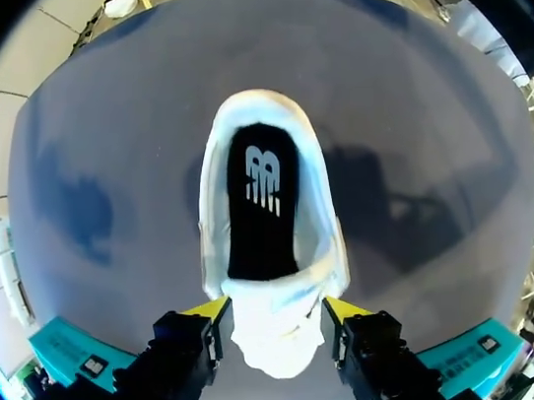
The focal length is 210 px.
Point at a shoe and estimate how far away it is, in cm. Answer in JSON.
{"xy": [272, 238], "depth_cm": 18.1}
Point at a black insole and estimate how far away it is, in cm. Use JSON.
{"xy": [263, 166], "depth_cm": 17.0}
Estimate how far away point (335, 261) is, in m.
0.123
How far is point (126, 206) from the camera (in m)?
0.216
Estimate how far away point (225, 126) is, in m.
0.108
